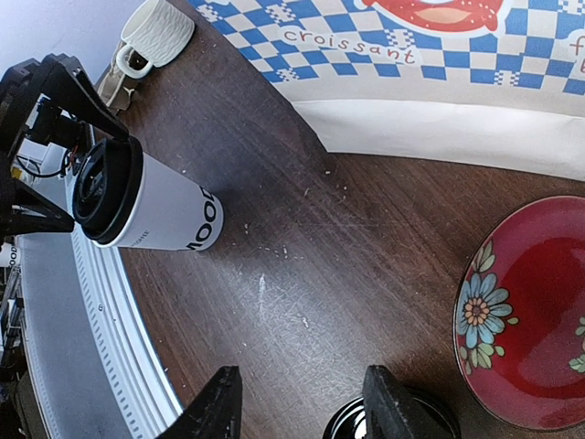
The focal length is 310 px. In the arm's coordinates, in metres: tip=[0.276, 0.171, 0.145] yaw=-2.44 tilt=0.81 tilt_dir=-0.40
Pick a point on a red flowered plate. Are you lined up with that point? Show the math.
Red flowered plate: pixel (518, 328)
Going straight down, the gripper lands at: (382, 339)
Offset right in the picture ≈ 0.098 m
Offset up in the picture ≈ -0.002 m
Picture right, in the arm's axes = (cos(yaw), sin(yaw)) = (cos(-2.44), sin(-2.44)) = (-0.764, -0.645)
Picture up, in the arm's axes = (-sin(yaw), cos(yaw)) = (0.645, -0.764)
Move = offset right · picture right + offset up · picture up = 0.098 · (-0.764, -0.645) + (-0.002) · (0.645, -0.764) = (-0.076, -0.062) m
Target = tip + move = (0.276, 0.171) + (-0.076, -0.062) = (0.200, 0.109) m
Distance to move = √((-0.076)² + (-0.062)²) = 0.098 m
Lined up (within 0.02 m)? 0.098 ≥ 0.02, so no
